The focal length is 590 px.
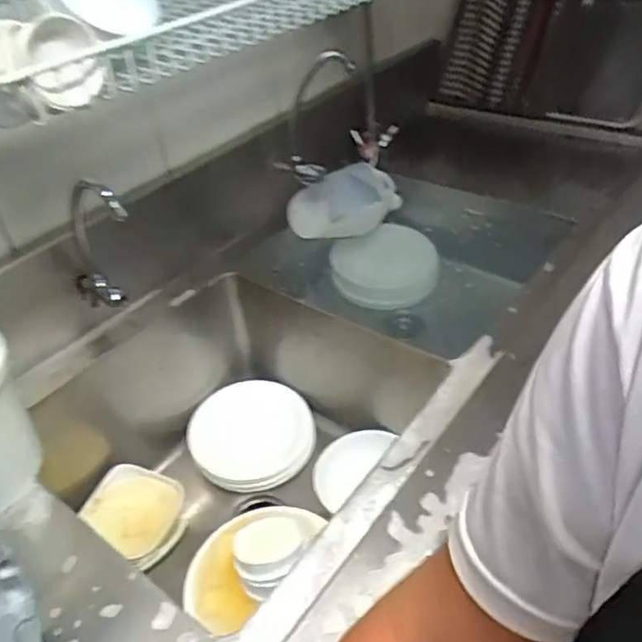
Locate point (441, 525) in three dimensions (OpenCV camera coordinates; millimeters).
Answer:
(133, 226, 651)

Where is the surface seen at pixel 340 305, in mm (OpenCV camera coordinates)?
(39, -33, 1209)

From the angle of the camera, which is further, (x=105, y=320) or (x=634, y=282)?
(x=105, y=320)

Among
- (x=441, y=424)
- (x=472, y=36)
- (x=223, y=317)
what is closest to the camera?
(x=441, y=424)

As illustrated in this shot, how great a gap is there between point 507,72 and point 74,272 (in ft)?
4.477

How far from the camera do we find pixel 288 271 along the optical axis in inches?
46.66

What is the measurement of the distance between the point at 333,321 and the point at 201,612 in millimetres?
533

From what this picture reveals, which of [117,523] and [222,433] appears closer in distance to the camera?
[117,523]

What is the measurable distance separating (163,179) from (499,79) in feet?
3.725

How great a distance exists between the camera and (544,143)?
4.888ft

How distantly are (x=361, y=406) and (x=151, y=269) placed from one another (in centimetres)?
51.2

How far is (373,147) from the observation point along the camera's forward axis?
4.881 ft

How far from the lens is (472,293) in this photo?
1.207m

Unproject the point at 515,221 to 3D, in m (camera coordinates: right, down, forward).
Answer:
(0.417, -0.213, 1.262)

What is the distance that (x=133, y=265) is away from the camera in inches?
41.53

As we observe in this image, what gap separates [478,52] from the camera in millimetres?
1756

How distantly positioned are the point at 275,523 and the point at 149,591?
0.294m

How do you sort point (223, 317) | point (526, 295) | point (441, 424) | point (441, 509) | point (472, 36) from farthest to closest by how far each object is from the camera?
point (472, 36)
point (223, 317)
point (526, 295)
point (441, 424)
point (441, 509)

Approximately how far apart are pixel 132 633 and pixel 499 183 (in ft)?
4.087

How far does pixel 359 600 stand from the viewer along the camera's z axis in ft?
1.973

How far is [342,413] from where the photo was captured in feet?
4.159

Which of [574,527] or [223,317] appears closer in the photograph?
[574,527]

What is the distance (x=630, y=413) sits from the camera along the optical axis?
0.230 m
